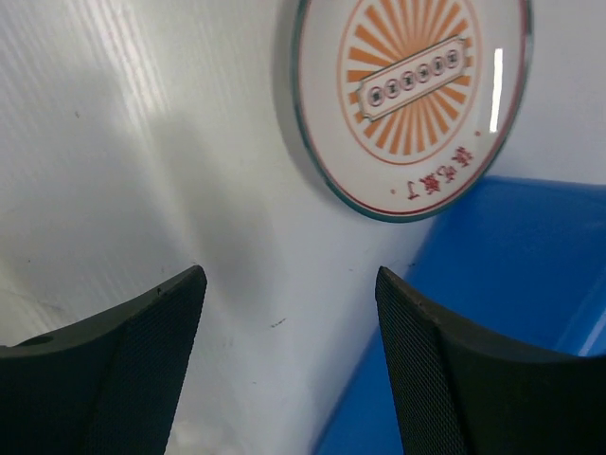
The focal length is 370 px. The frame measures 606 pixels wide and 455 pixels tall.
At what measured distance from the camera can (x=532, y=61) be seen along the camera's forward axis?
1.006 ft

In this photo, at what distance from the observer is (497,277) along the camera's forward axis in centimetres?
23.4

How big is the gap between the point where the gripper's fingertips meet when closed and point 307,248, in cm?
11.0

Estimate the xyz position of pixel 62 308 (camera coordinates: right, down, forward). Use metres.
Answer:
(-0.129, 0.041, 0.197)

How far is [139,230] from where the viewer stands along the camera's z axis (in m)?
0.203

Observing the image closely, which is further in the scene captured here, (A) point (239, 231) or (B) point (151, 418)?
(A) point (239, 231)

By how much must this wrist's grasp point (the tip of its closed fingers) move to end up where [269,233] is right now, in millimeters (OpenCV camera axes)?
(-16, -15, 92)

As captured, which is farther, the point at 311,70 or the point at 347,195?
the point at 347,195

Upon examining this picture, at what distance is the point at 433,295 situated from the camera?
0.909ft

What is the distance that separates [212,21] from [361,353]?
26.7 cm

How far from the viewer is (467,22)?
25.5 centimetres

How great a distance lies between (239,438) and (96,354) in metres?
0.252

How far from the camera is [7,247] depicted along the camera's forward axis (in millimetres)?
177

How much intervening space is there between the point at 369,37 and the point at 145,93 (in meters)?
0.135

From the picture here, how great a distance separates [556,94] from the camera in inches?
13.14

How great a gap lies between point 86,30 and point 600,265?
26.9 cm

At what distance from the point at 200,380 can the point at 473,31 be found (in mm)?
309

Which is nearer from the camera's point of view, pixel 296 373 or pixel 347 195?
pixel 347 195

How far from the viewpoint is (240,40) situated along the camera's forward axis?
0.643 feet

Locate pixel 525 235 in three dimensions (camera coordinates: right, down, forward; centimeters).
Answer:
(13.8, 0.3, 22.9)

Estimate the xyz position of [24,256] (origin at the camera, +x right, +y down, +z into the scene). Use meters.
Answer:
(-0.138, 0.013, 0.181)

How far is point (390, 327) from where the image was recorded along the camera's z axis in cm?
12.4

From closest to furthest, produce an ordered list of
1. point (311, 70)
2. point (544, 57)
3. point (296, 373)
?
1. point (311, 70)
2. point (296, 373)
3. point (544, 57)

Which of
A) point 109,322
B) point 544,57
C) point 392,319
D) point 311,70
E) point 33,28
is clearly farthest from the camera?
point 544,57

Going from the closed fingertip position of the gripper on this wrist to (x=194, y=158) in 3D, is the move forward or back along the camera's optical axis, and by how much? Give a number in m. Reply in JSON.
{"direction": "forward", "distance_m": 0.055}

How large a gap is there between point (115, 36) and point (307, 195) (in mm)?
134

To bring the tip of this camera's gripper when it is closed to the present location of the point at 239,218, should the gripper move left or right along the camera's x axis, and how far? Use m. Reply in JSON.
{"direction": "left", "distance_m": 0.033}
